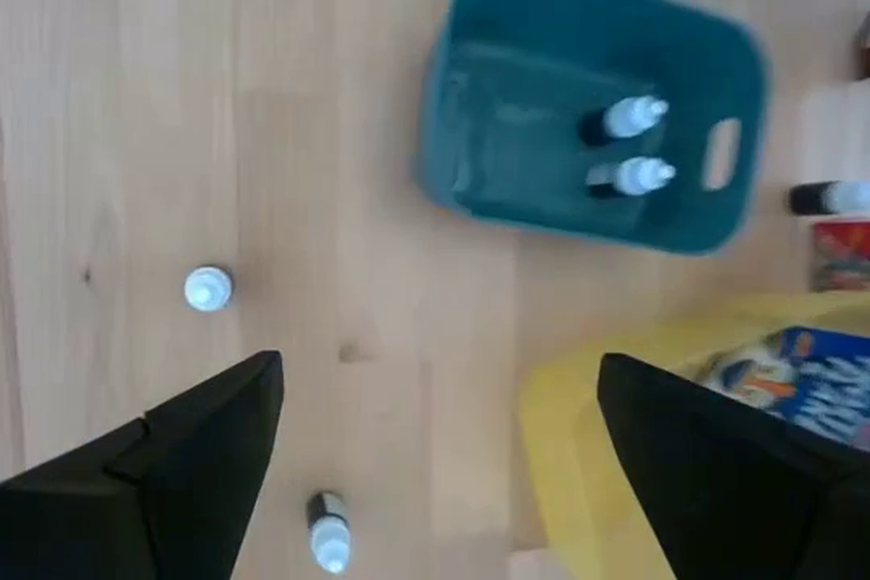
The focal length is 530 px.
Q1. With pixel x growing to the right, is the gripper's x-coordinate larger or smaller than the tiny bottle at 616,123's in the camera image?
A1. smaller

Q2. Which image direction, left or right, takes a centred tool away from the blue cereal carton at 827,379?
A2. left

